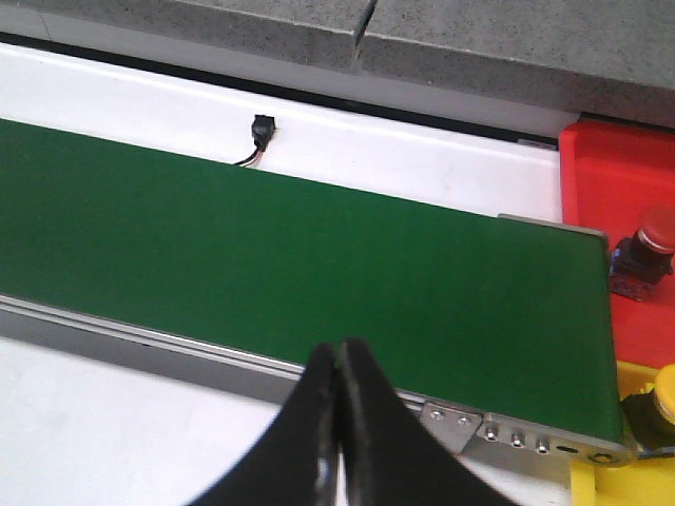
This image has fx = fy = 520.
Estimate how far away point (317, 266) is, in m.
0.340
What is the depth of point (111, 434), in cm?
33.9
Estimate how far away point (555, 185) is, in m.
0.485
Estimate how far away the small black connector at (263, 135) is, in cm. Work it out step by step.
Physical size ≈ 3.7 cm
Edges: (263, 115), (263, 151)
Apparent size = 151 - 115 = 36 px
Distance from the camera = focal length × physical size / apparent size = 520 × 3.7 / 36 = 53.4 cm
